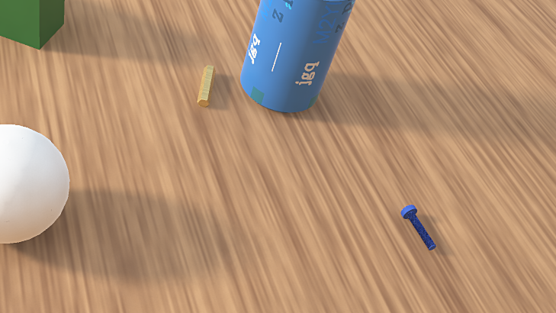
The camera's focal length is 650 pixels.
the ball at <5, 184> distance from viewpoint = 13 inches.
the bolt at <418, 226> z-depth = 18 inches.
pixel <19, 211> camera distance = 13 inches.
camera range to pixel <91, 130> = 18 inches.
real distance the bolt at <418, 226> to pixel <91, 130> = 9 inches.
